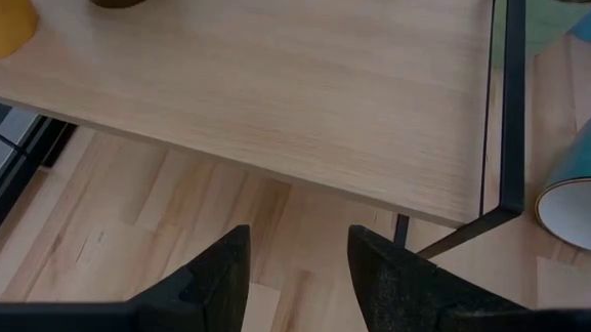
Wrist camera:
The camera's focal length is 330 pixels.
Is the ribbed teal ceramic mug at pixel (570, 198) lost if only the left half of the frame is kept?
Yes.
Of two statements, 'the ribbed teal ceramic mug at pixel (570, 198) is left of the centre' and 'the ribbed teal ceramic mug at pixel (570, 198) is right of the centre', which is false, the second or the first?
The first.
